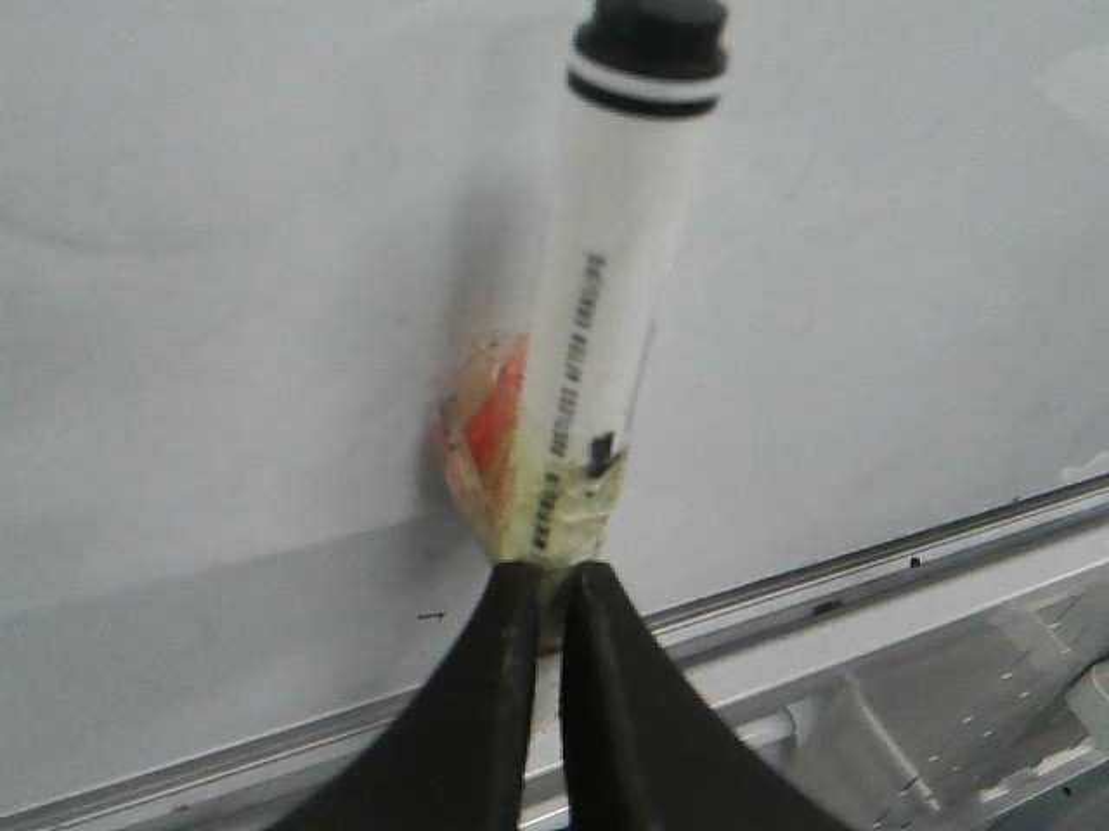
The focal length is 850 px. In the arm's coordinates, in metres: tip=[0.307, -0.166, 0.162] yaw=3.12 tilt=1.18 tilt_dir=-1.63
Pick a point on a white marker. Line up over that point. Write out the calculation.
White marker: at (648, 56)
Going straight down, the gripper lands at: (552, 623)
Offset right in the picture ≈ 0.000 m
Offset up in the picture ≈ 0.016 m
Picture right, in the arm's axes = (cos(yaw), sin(yaw)) = (cos(3.12), sin(3.12)) = (-1.000, 0.022)
Picture up, in the arm's axes = (-sin(yaw), cos(yaw)) = (-0.022, -1.000)
Move = offset right · picture right + offset up · picture up = 0.000 · (-1.000, 0.022) + 0.016 · (-0.022, -1.000) = (0.000, -0.016) m
Target = tip + move = (0.307, -0.166) + (0.000, -0.016) = (0.307, -0.182) m
Distance to move = √(0.000² + (-0.016)²) = 0.016 m
Lined up to begin with (within 0.02 m)? 0.016 < 0.02, so yes
